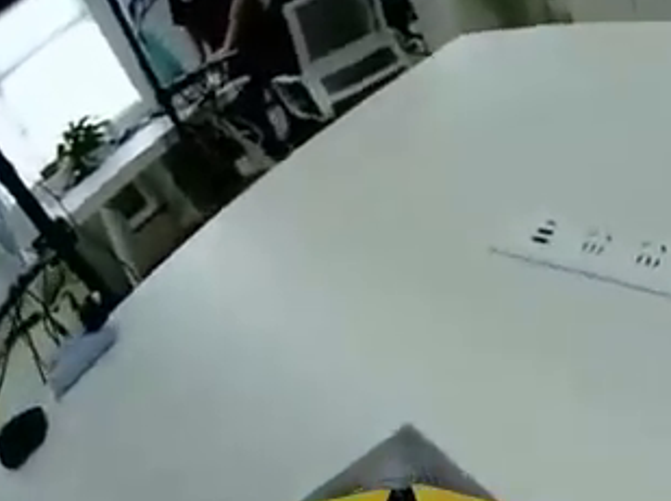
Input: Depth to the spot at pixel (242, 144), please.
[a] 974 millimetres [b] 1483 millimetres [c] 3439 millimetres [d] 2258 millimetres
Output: d
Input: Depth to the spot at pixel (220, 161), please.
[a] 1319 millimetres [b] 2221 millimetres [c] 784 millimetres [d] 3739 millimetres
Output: b
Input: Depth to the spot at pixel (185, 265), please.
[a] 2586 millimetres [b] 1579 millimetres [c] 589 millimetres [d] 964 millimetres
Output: c
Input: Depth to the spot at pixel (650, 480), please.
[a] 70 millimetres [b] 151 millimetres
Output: b
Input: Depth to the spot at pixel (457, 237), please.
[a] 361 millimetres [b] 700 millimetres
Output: a
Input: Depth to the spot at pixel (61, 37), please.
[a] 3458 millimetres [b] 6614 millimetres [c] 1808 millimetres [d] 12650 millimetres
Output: a
